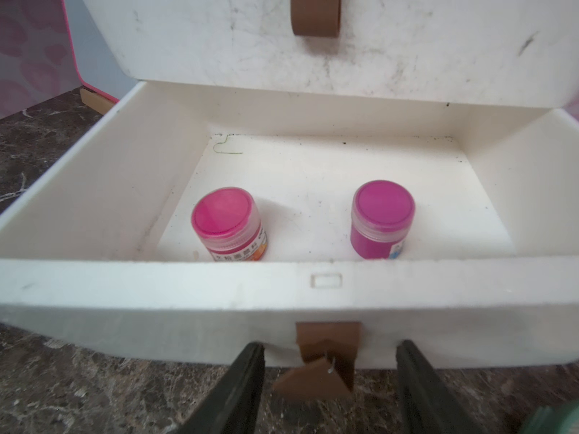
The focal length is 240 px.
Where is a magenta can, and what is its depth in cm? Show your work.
Location: (383, 210)
Edge pixels: (352, 218), (412, 220)
Apparent size = √((412 - 352)² + (220 - 218)²) = 60 px
Actual size ≈ 3.1 cm
Distance from the camera = focal length · actual size / apparent size = 240 · 3.1 / 60 = 12.4 cm
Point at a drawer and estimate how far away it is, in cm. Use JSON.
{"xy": [525, 217], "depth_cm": 14.8}
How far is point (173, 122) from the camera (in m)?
0.166
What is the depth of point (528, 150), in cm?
14.7
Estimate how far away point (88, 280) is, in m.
0.074
